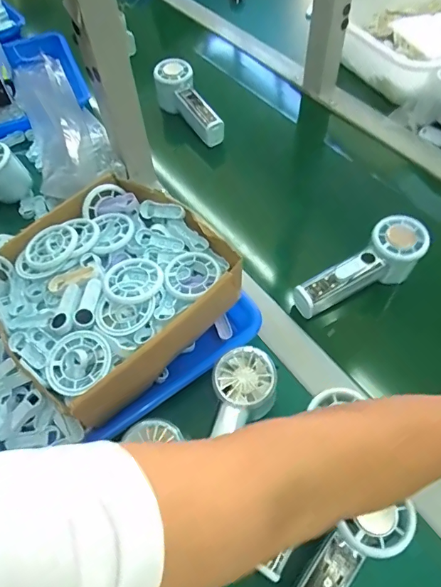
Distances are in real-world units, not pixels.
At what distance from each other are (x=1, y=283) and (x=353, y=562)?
1.324ft

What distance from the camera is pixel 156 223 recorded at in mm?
449

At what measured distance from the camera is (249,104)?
933 mm

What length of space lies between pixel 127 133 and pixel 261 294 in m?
0.518

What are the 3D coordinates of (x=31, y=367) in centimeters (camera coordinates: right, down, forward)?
(-17.0, 6.6, 37.9)

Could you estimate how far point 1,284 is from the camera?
16.99 inches

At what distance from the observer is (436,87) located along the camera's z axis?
0.538 meters

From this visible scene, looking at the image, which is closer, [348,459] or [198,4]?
[348,459]

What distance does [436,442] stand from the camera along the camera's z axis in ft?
0.859

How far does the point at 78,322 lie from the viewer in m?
0.391

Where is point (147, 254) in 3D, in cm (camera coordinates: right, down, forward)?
(-7.5, -4.0, 43.1)

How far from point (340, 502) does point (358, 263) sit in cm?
27.5

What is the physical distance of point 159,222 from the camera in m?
0.451

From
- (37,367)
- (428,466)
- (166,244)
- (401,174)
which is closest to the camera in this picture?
(428,466)

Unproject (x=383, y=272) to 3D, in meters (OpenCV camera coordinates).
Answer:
(0.178, -0.023, 0.457)

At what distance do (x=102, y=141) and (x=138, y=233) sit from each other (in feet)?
0.602

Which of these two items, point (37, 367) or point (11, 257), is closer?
point (37, 367)

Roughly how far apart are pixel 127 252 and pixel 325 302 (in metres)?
0.218

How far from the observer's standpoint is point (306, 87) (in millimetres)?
666

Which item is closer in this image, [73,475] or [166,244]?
[73,475]

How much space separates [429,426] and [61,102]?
473 mm

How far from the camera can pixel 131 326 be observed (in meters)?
0.383

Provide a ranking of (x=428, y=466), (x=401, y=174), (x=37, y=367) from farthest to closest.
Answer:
(x=401, y=174)
(x=37, y=367)
(x=428, y=466)
